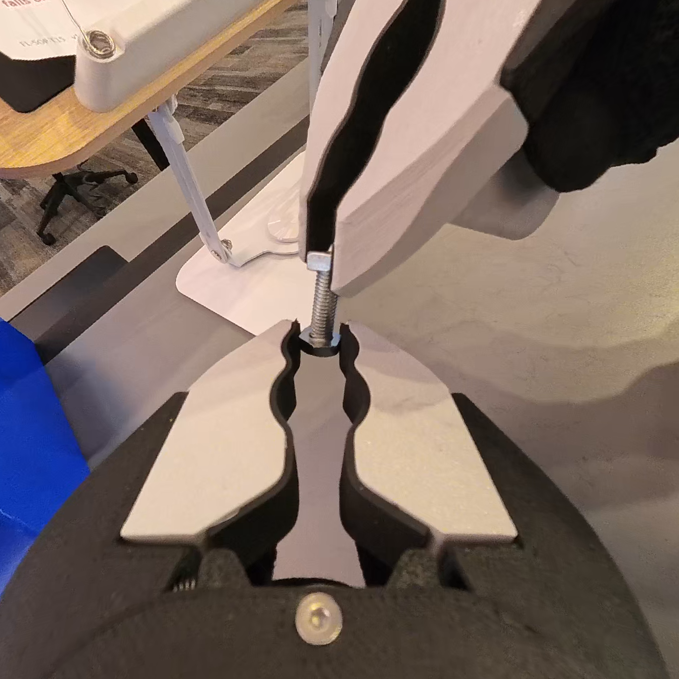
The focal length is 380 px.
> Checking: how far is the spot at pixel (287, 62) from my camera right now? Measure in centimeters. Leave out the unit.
286.9
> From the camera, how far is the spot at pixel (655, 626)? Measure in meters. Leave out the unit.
0.142
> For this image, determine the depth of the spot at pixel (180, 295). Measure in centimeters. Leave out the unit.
34.0
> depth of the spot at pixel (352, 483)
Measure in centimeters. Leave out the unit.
7.0
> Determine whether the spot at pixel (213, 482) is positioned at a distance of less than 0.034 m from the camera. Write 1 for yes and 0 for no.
0
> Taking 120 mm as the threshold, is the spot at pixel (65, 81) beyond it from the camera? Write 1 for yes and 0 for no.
1
